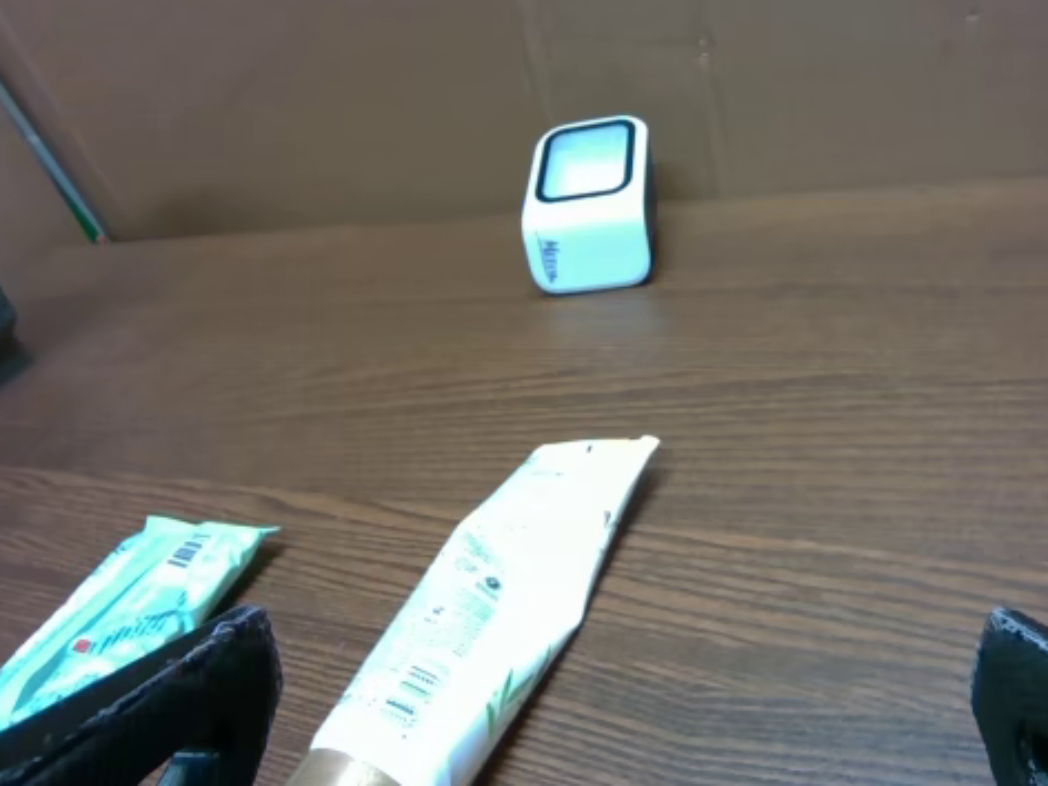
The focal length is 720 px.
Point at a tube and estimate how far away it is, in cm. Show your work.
Pixel: (487, 620)
Endpoints: (422, 577), (550, 665)
Size in pixels = sqrt((550 - 422)^2 + (665 - 577)^2) = 155 px
Actual size: about 6.0 cm
Depth = focal length * actual size / size in pixels = 720 * 6.0 / 155 = 27.9 cm
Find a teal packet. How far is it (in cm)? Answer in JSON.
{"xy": [156, 585], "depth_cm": 33.2}
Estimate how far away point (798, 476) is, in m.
0.342
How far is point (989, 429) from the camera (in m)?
0.341
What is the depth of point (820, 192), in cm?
60.2
